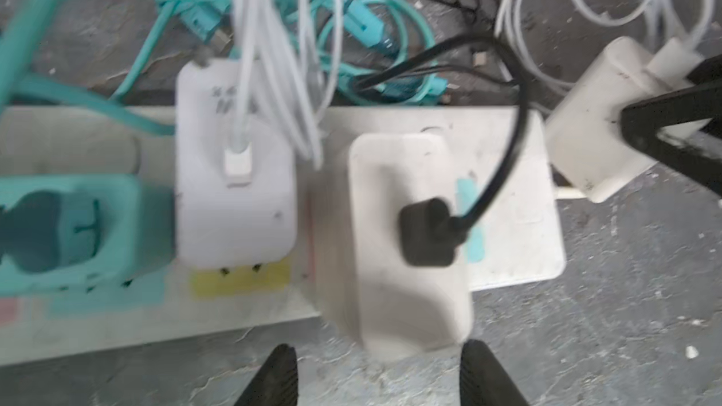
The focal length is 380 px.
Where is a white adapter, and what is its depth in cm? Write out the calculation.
Position in the image: (233, 213)
Endpoints: (176, 164), (295, 164)
Size in the image = 295 − 176 = 119 px
True size ≈ 2.9 cm
Distance from the camera = focal length × true size ÷ size in the image = 380 × 2.9 ÷ 119 = 9.3 cm
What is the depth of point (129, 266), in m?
0.094
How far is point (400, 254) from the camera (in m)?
0.100
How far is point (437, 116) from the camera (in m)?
0.177
